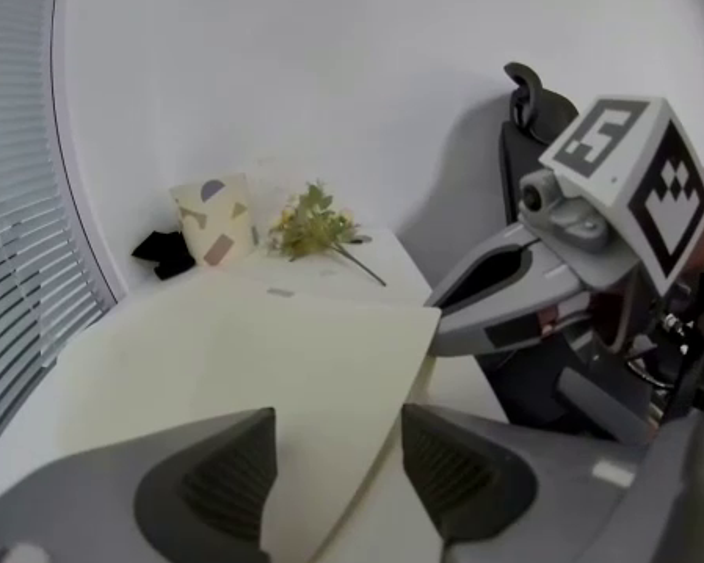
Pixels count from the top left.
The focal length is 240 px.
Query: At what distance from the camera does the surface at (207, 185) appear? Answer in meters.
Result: The camera is separated from the surface at (207, 185) by 0.399 meters.
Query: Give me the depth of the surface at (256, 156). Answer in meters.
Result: The distance between the lens and the surface at (256, 156) is 0.520 meters.
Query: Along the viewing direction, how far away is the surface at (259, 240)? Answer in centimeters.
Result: The estimated depth of the surface at (259, 240) from the camera is 56.2 centimeters.
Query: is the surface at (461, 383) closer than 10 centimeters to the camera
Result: No.
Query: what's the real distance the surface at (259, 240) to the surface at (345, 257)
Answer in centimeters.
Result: A straight line from the surface at (259, 240) to the surface at (345, 257) would be 24.6 centimeters long.
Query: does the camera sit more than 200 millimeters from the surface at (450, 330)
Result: No.
